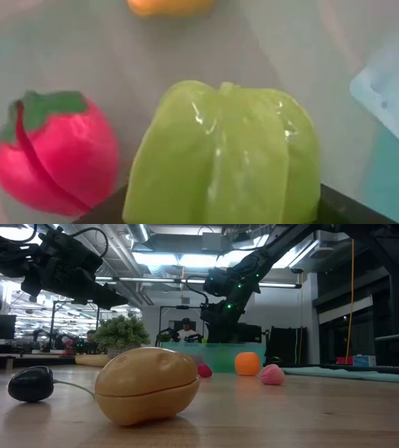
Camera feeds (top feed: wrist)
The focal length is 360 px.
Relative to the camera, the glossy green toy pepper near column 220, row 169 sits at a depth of 7.9 cm.
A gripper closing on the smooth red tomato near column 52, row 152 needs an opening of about 4.3 cm.
